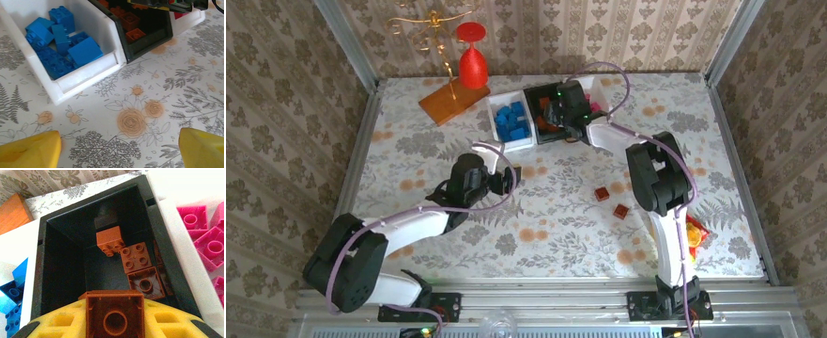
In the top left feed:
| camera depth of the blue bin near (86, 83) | 21 cm. |
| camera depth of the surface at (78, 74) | 21 cm. |
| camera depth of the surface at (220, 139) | 7 cm. |
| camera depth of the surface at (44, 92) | 23 cm. |
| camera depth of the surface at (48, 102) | 23 cm. |
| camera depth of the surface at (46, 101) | 23 cm. |
